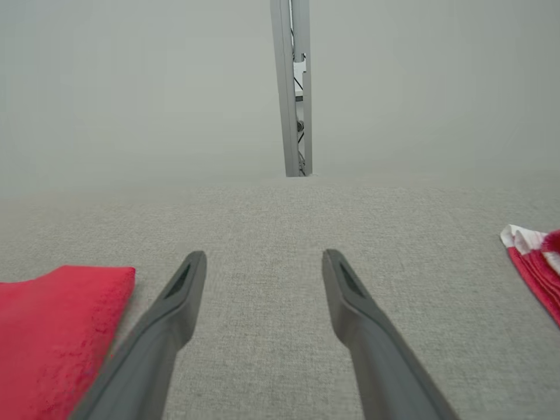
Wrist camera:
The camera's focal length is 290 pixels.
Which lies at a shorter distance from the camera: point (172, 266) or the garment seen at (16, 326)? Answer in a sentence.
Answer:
In the depth comparison of point (172, 266) and the garment seen at (16, 326), the closer one is the garment seen at (16, 326).
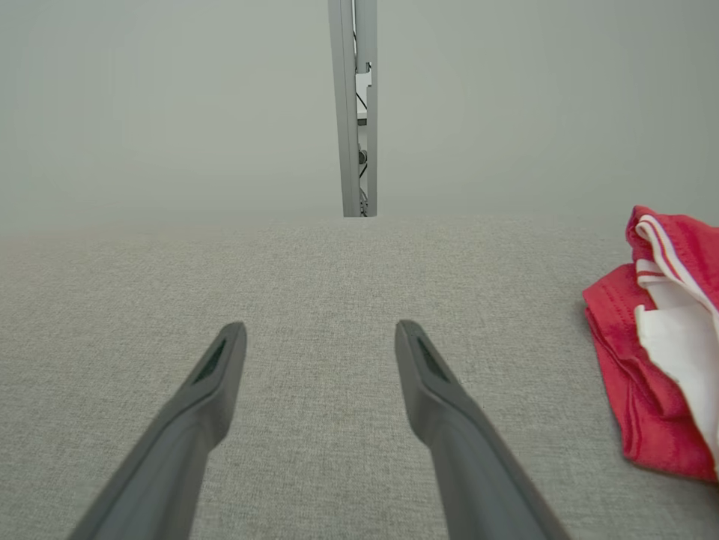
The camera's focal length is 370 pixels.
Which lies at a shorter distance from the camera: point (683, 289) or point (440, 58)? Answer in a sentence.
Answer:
In the depth comparison of point (683, 289) and point (440, 58), the closer one is point (683, 289).
